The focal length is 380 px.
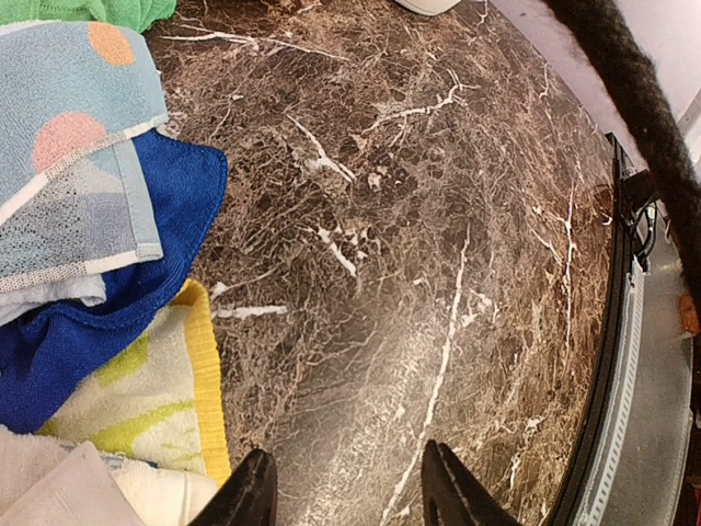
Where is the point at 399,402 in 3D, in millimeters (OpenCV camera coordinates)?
(38, 91, 235)

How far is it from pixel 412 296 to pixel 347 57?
0.227 m

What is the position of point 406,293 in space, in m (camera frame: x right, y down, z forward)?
(0.047, 0.020, 0.264)

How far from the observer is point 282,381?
0.206 m

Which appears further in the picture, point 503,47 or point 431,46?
point 503,47

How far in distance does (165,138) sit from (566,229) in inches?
17.26

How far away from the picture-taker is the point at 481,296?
299 mm

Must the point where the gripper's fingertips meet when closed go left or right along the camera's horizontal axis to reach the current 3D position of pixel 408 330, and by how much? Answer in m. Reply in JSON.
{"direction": "right", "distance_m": 0.044}

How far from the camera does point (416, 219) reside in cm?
29.0

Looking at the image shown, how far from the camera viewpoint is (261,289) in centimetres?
21.7

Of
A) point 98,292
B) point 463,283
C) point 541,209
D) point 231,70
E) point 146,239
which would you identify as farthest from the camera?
point 541,209

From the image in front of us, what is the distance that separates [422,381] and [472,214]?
161mm

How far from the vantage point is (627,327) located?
421 millimetres

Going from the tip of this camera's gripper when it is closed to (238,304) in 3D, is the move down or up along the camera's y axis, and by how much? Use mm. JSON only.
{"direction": "up", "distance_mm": 31}

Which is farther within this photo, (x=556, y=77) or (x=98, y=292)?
(x=556, y=77)

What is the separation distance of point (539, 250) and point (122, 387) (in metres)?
0.384

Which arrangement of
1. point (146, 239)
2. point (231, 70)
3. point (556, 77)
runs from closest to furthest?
point (146, 239), point (231, 70), point (556, 77)

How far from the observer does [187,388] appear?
6.50 inches

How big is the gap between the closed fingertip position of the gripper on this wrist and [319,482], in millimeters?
128

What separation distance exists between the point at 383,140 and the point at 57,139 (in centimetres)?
24.0

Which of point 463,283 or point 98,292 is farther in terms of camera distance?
point 463,283

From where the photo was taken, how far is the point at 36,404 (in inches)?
4.61

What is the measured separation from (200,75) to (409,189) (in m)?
0.185

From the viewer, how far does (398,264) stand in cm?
26.8

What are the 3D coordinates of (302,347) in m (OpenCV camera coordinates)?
(-0.023, 0.049, 0.218)

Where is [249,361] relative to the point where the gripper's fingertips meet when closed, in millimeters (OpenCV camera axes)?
(-54, 0, 109)

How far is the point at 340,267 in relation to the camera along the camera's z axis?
9.67 inches
